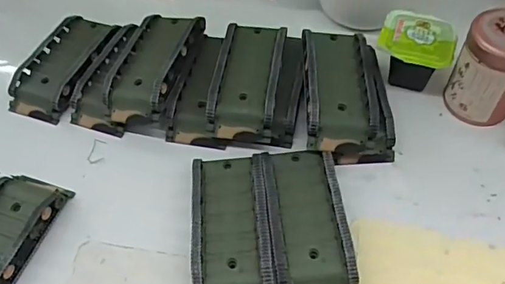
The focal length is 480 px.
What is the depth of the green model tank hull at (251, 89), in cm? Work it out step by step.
Endpoints: (248, 26), (232, 139)
Actual size ≈ 7.9 cm
Size in the image = √((248 - 232)² + (139 - 26)²) = 114 px
Depth = focal length × actual size / size in the image = 480 × 7.9 / 114 = 33.3 cm
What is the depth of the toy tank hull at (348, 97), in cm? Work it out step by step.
Endpoints: (345, 34), (352, 164)
Actual size ≈ 8.8 cm
Size in the image = √((352 - 345)² + (164 - 34)²) = 130 px
Depth = focal length × actual size / size in the image = 480 × 8.8 / 130 = 32.5 cm
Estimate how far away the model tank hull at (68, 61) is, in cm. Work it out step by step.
Endpoints: (85, 19), (22, 115)
Actual size ≈ 8.7 cm
Size in the image = √((85 - 22)² + (115 - 19)²) = 115 px
Depth = focal length × actual size / size in the image = 480 × 8.7 / 115 = 36.3 cm
